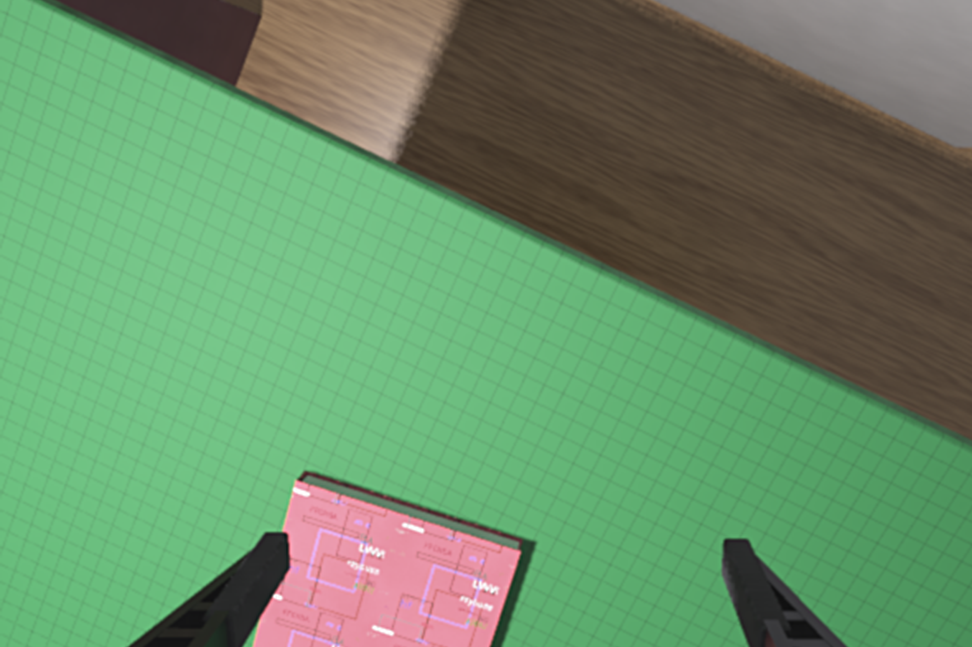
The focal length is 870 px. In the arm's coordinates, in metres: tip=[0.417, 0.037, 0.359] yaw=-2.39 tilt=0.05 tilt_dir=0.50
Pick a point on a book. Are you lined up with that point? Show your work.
Book: at (376, 613)
Going straight down, the gripper lands at: (560, 306)
Error right in the image: about -0.100 m
Error up in the image: about -0.171 m
Image right, in the arm's axes = (cos(yaw), sin(yaw)) = (cos(-2.39), sin(-2.39)) = (-0.731, -0.683)
Image up, in the arm's axes = (-sin(yaw), cos(yaw)) = (0.683, -0.731)
Move = error right * image right + error up * image up = -0.100 * (-0.731, -0.683) + (-0.171) * (0.683, -0.731) = (-0.044, 0.193) m
New position = tip + move = (0.417, 0.037) + (-0.044, 0.193) = (0.373, 0.230) m
Length of the move = sqrt((-0.044)^2 + 0.193^2) = 0.198 m
Lined up (within 0.02 m)? 0.198 >= 0.02, so no
